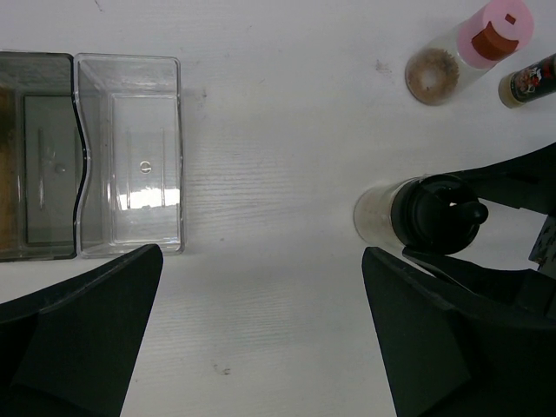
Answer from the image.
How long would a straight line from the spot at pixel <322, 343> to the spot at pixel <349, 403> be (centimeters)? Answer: Around 7 centimeters.
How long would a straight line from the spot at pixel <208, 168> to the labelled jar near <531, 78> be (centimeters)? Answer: Around 34 centimeters.
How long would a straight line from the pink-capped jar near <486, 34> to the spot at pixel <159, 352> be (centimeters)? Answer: Around 40 centimeters.
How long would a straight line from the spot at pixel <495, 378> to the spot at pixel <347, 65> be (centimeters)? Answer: Around 36 centimeters.
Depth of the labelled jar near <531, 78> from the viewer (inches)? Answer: Around 14 inches.
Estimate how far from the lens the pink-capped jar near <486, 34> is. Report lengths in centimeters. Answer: Around 27 centimeters.
